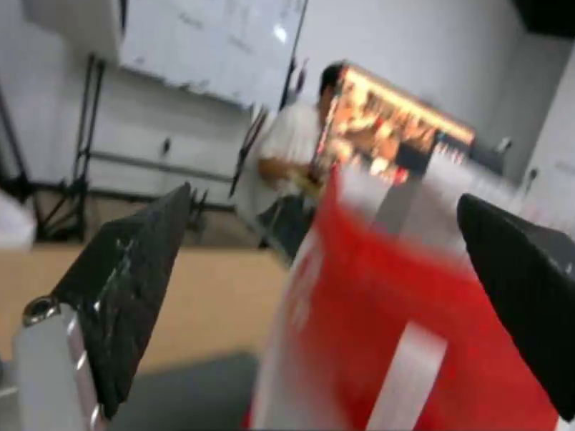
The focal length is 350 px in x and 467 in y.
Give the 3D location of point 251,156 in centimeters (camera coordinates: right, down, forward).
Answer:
(-20.5, -25.6, 200.7)

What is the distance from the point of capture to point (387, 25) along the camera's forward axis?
3.672 metres

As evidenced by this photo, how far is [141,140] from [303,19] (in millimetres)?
1572

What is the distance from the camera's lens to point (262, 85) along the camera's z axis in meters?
3.022

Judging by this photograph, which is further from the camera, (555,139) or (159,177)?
(555,139)

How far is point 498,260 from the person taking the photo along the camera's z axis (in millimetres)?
104

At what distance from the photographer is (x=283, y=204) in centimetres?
196.7

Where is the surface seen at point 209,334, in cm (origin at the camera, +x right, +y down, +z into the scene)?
(-12.3, 14.0, 55.5)

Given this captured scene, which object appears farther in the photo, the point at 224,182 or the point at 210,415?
the point at 224,182

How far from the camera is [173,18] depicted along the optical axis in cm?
243.6

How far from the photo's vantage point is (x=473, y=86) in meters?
4.991

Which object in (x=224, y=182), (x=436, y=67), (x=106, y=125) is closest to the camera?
(x=106, y=125)

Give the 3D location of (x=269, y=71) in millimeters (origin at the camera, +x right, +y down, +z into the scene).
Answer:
(-156, -942, 3023)

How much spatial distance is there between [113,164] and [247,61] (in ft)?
3.988

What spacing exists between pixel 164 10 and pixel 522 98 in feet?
17.413

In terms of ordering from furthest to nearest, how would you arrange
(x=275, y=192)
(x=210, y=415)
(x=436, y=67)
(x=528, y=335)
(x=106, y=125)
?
(x=436, y=67) → (x=106, y=125) → (x=275, y=192) → (x=210, y=415) → (x=528, y=335)

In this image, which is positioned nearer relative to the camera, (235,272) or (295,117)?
(235,272)

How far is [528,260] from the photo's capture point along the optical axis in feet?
0.300

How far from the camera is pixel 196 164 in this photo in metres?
3.111

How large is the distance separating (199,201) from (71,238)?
1296 mm

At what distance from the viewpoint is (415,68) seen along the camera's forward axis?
13.619ft

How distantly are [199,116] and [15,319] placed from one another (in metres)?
2.647

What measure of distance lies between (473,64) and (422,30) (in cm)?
132.5
